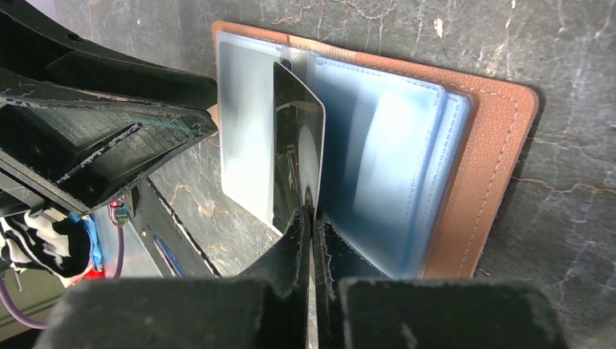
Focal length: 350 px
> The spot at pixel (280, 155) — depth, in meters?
0.158 m.
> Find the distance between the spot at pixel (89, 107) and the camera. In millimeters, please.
158 mm.
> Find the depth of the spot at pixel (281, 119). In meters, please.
0.148 m.
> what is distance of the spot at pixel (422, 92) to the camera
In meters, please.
0.100 m.
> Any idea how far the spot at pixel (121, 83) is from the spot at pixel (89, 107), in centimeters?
4.2 cm.
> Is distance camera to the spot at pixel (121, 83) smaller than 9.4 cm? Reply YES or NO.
NO.
